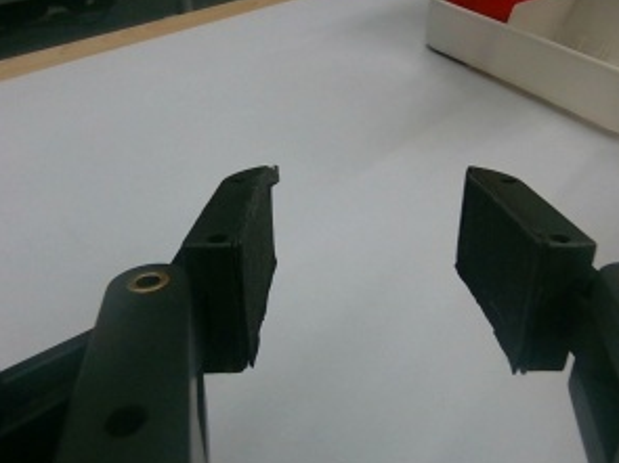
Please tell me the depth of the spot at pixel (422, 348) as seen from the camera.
8.3 in
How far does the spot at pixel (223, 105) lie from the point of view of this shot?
13.7 in
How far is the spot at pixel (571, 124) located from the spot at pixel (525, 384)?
9.7 in
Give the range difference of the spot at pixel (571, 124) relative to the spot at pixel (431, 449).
6.7 in
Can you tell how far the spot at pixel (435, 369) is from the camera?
8.0 in
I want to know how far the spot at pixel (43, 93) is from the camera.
13.8 in
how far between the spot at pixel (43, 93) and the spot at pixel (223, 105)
5.3 in
